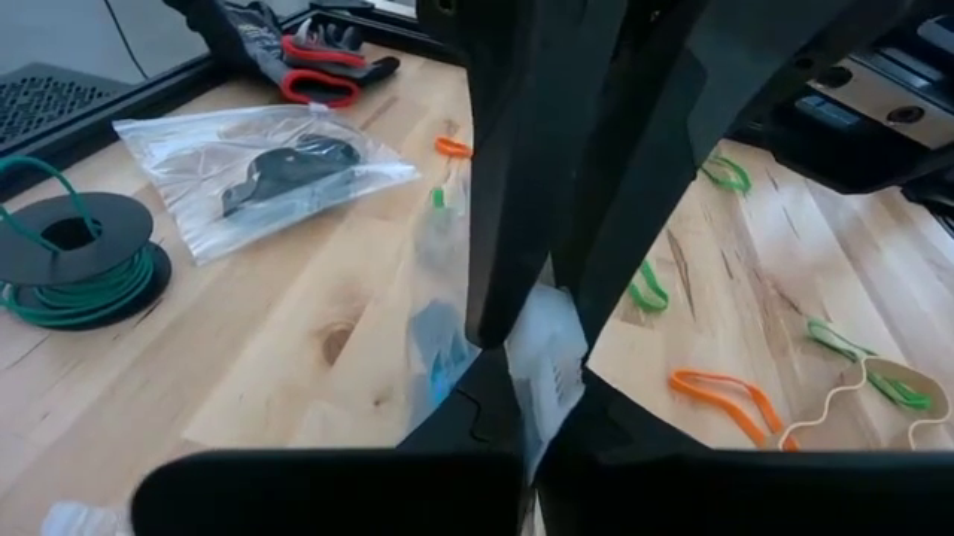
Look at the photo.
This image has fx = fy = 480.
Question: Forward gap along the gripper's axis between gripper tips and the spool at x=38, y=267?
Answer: 0.108 meters

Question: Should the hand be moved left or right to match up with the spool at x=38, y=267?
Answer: left

